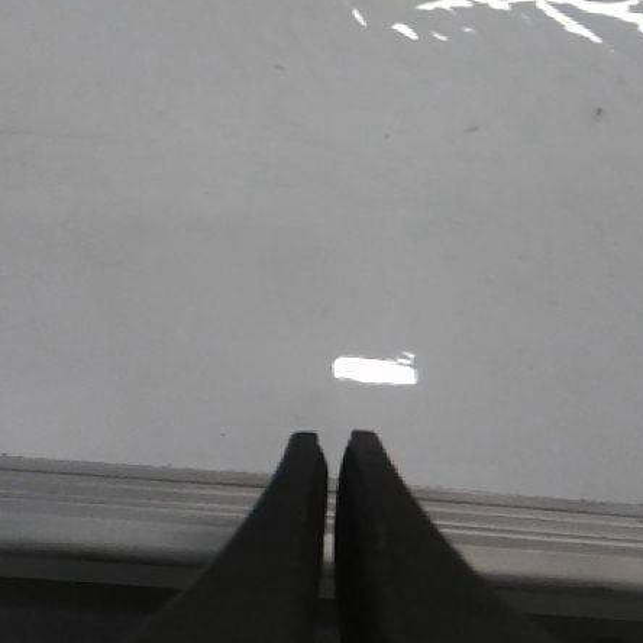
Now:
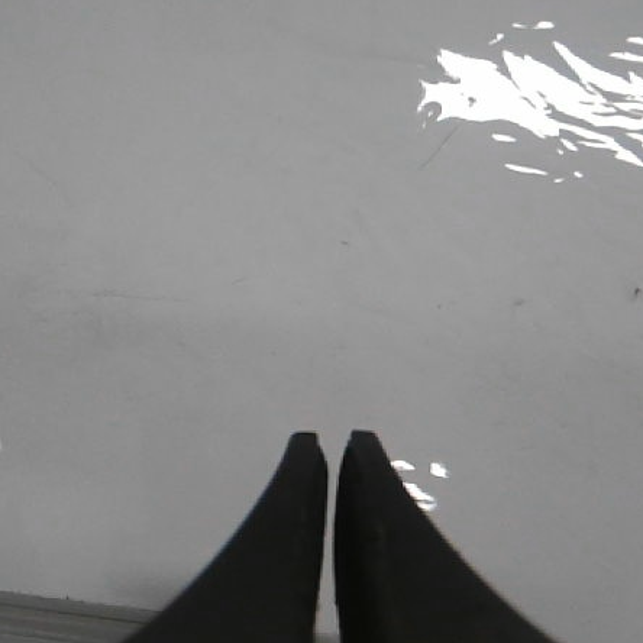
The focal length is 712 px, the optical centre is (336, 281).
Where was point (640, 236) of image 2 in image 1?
[604, 51]
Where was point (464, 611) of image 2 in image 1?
on the gripper
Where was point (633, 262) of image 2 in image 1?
[595, 80]
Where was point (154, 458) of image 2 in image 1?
[80, 308]
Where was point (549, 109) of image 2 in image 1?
out of view
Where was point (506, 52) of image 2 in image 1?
out of view
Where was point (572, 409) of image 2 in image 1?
[528, 239]
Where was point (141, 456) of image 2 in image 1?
[65, 307]
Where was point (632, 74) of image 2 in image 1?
out of view
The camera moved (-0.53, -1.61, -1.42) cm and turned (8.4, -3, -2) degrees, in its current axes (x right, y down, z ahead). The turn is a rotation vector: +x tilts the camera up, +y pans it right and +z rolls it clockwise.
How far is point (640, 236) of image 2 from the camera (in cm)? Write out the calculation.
In image 1: (604, 51)
Lens distortion: small
Without the rotation = (604, 51) rotated by (-8.4, 3, 2) degrees = (643, 168)
Disparity in y = 168 - 236 = -68 px
Pixels from centre = 168 - 281 = -113 px
Depth = (focal length * move down - pixels from centre * move ahead) / disparity = (712 * (-1.61) - (-113) * (-1.42)) / (-68) = (-1146.32 - 160.46) / (-68) = -1306.78 / (-68) = 19.2 cm
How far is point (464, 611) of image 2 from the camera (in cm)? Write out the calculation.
In image 1: it moves with the camera, so can't triangulate
Depth ~ 6.8 cm
